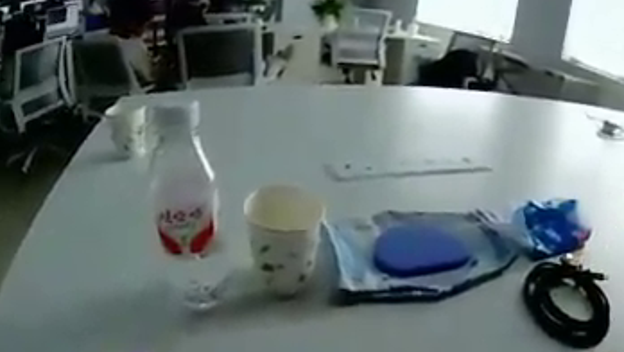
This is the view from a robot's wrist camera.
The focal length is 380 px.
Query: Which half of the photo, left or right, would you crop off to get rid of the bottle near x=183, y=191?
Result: Left.
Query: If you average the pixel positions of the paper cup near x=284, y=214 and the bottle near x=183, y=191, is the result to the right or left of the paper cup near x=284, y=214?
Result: Left.
